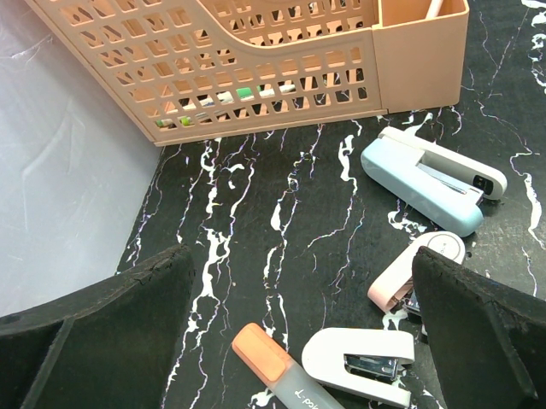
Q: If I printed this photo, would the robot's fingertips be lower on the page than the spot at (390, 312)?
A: no
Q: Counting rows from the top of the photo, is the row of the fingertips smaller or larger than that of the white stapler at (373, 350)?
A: smaller
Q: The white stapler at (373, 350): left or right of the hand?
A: right
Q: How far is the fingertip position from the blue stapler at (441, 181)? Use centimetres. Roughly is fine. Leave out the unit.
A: 16
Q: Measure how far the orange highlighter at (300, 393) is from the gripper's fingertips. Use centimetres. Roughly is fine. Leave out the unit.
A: 12
